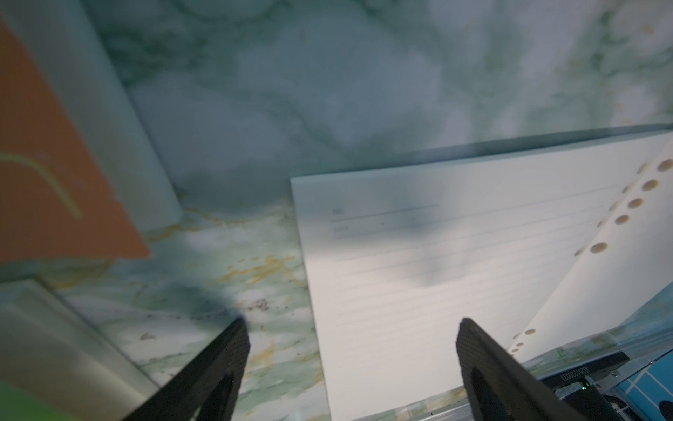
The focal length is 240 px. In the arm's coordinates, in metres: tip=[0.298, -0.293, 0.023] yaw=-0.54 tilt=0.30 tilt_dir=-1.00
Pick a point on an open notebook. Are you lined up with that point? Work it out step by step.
Open notebook: at (455, 255)
Where the gripper would land: (340, 308)
Gap right in the image ≈ 0.052 m
Gap up in the image ≈ 0.017 m
Image right, in the arm's axes = (cos(yaw), sin(yaw)) = (cos(-0.54), sin(-0.54)) = (0.858, -0.514)
Image up, in the arm's axes = (-sin(yaw), cos(yaw)) = (0.514, 0.858)
Move = gap right × image right + gap up × image up = 0.052 × (0.858, -0.514) + 0.017 × (0.514, 0.858) = (0.053, -0.012) m
Target = tip + move = (0.298, -0.293) + (0.053, -0.012) = (0.351, -0.305) m
Distance to move = √(0.053² + (-0.012)²) = 0.054 m
Lined up (within 0.02 m)? 0.054 ≥ 0.02, so no
